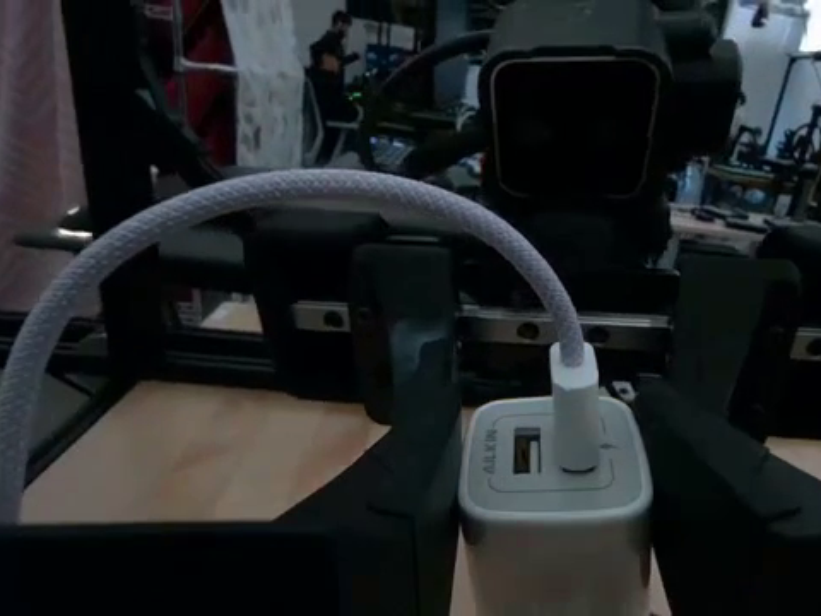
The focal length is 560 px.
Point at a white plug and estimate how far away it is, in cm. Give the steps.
Location: (578, 428)
Opposite edges: (574, 369), (578, 471)
Apparent size = √((578 - 574)² + (471 - 369)²) = 102 px
Real size ≈ 1.5 cm
Distance = focal length · real size / apparent size = 560 · 1.5 / 102 = 8.2 cm
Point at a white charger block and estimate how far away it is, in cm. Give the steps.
Location: (555, 522)
Opposite edges: (460, 506), (649, 506)
Apparent size = 649 - 460 = 189 px
Real size ≈ 2.7 cm
Distance = focal length · real size / apparent size = 560 · 2.7 / 189 = 8.0 cm
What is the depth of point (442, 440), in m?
0.08
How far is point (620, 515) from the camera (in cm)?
7.7
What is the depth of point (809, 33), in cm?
468.3
